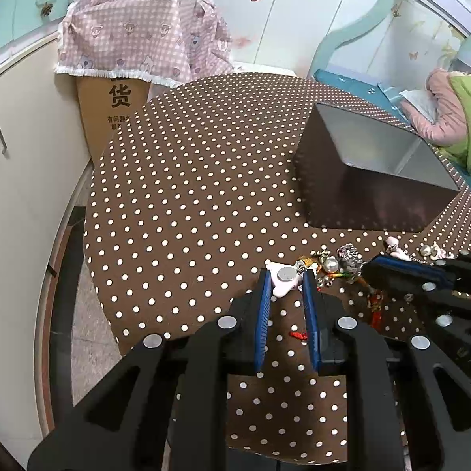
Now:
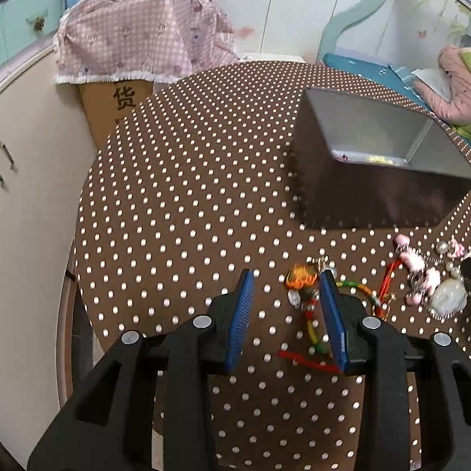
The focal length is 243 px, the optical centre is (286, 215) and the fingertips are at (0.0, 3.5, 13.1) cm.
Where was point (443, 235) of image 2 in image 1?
[426, 240]
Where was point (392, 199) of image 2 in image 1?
[384, 205]
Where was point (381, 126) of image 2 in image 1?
[374, 142]
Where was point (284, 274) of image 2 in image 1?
[292, 264]
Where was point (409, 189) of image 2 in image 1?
[398, 198]
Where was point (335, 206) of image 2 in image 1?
[336, 208]
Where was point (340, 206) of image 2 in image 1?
[341, 208]
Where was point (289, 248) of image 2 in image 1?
[295, 242]
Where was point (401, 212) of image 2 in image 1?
[390, 218]
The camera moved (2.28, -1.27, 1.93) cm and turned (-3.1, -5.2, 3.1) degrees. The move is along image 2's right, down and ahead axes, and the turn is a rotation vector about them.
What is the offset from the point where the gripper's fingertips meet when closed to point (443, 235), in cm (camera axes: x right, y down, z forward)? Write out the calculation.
In image 1: (426, 240)
Lens distortion: large, but it has little effect on this depth
With the camera's turn undone = (426, 240) rotated by (3.1, 5.2, -3.1) degrees = (457, 219)
Parallax in y = 219 - 235 = -16 px
Pixels from centre = 219 - 215 = 4 px
Depth = (focal length · move down - pixels from centre · move ahead) / parallax = (243 · (-1.27) - 4 · 1.93) / (-16) = (-308.61 - 7.72) / (-16) = -316.33 / (-16) = 19.8 cm
Right of the camera ≈ 15.2 cm
Down from the camera ≈ 1.9 cm
Offset = (right, down, depth) - fingertips = (15.2, 1.9, 19.8) - (0.0, 3.5, 13.1) = (15.2, -1.6, 6.7) cm
Would the fingertips close on that exact spot? no
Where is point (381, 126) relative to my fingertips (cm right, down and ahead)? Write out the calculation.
In image 1: (374, 142)
Lens distortion: large, but it has little effect on this depth
With the camera's turn undone = (374, 142) rotated by (3.1, 5.2, -3.1) degrees = (397, 119)
Parallax in x = 397 - 381 = 16 px
Pixels from centre = 397 - 286 = 111 px
Depth = (focal length · move right - pixels from centre · move ahead) / parallax = (243 · 2.28 - 111 · 1.93) / 16 = (554.04 - 214.23) / 16 = 339.81 / 16 = 21.2 cm
Right of the camera ≈ 9.3 cm
Down from the camera ≈ -8.7 cm
Offset = (right, down, depth) - fingertips = (9.3, -8.7, 21.2) - (0.0, 3.5, 13.1) = (9.3, -12.2, 8.1) cm
Would the fingertips close on that exact spot? no
